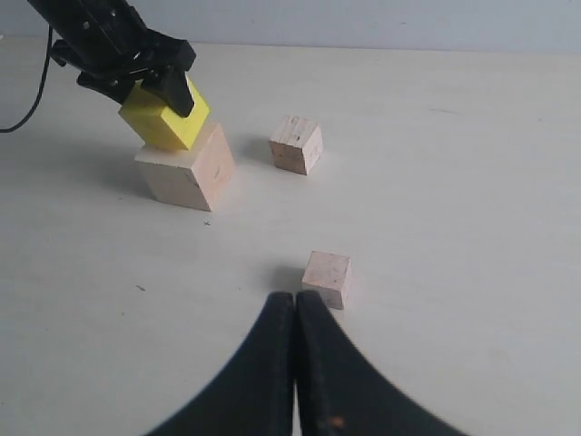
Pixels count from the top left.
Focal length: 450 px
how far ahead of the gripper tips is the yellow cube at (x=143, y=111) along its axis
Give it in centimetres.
36.4 centimetres
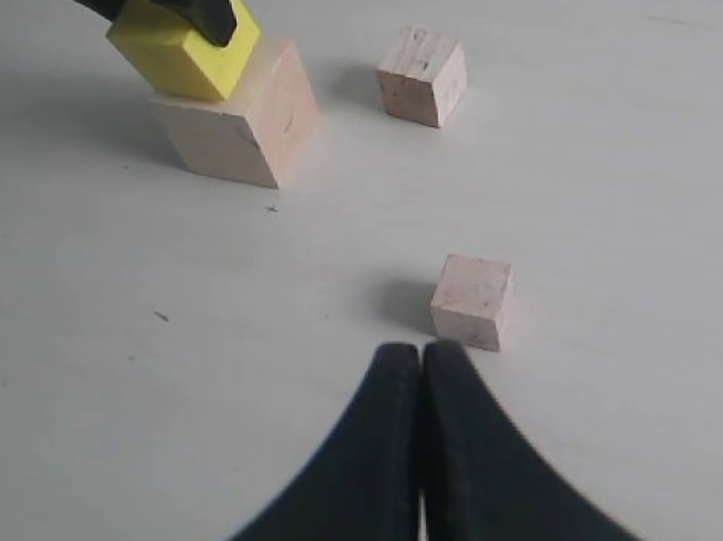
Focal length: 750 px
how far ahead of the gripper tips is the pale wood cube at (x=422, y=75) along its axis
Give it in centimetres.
43.2 centimetres
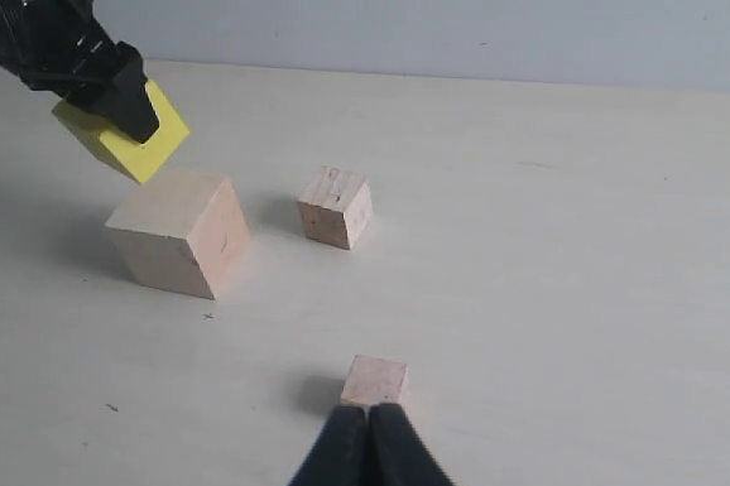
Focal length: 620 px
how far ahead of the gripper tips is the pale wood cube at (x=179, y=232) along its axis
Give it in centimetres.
38.1 centimetres
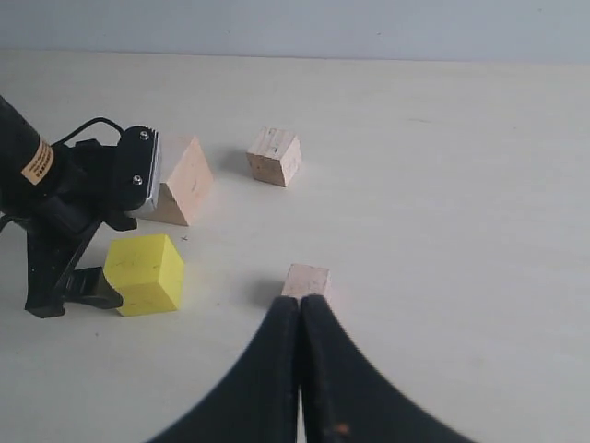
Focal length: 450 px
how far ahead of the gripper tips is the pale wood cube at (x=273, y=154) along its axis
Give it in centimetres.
43.1 centimetres
